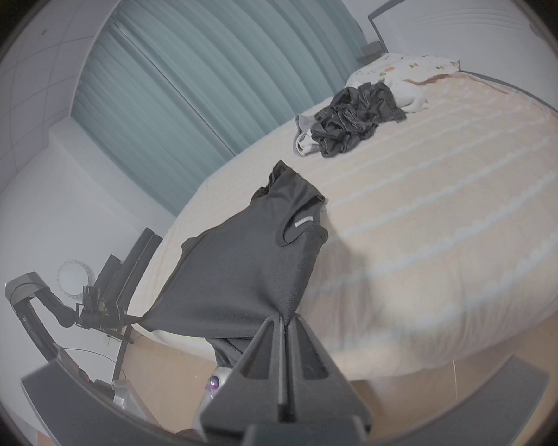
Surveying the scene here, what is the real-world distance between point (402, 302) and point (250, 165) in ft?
2.91

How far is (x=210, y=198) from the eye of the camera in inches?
36.38

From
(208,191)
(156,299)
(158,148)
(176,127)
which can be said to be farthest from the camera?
(158,148)

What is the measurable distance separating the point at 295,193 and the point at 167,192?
256.8 centimetres

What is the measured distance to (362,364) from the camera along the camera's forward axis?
126 millimetres

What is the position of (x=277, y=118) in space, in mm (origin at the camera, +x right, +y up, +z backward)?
(-12, 1023, -1459)

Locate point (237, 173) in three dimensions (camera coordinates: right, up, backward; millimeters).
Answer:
(-244, 289, -926)

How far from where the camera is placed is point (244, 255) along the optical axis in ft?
1.10

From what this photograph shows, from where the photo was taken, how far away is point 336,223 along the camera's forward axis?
0.900 feet

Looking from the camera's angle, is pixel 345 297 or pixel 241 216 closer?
pixel 345 297

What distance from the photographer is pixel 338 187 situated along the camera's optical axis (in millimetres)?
331

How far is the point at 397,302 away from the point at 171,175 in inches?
100.86

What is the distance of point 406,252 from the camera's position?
0.564 feet

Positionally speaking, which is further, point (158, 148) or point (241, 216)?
point (158, 148)

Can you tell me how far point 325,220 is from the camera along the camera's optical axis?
29.4cm

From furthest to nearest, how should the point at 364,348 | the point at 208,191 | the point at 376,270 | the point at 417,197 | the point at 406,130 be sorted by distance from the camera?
the point at 208,191, the point at 406,130, the point at 417,197, the point at 376,270, the point at 364,348

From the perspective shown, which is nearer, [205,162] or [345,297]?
[345,297]

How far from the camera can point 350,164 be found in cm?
35.8

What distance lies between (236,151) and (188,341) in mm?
1816

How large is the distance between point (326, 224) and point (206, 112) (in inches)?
71.36

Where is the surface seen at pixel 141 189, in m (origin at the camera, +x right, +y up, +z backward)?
(-2.197, 0.554, -2.128)

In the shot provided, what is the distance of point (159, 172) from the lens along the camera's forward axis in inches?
76.73

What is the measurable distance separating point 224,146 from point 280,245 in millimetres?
1786
